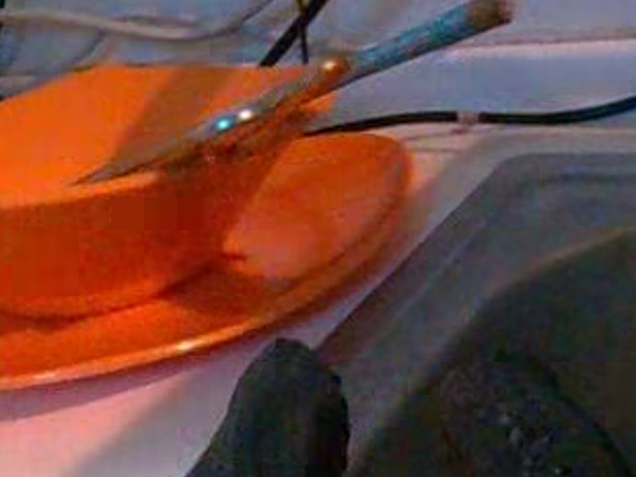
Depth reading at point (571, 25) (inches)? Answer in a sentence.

It's 15.5 inches away.

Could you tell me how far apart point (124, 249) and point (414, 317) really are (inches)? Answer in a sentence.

My estimate is 3.6 inches.

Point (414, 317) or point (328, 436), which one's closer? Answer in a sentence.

The nearer one is point (328, 436).

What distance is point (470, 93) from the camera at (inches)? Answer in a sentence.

Point (470, 93) sits about 16.4 inches away.

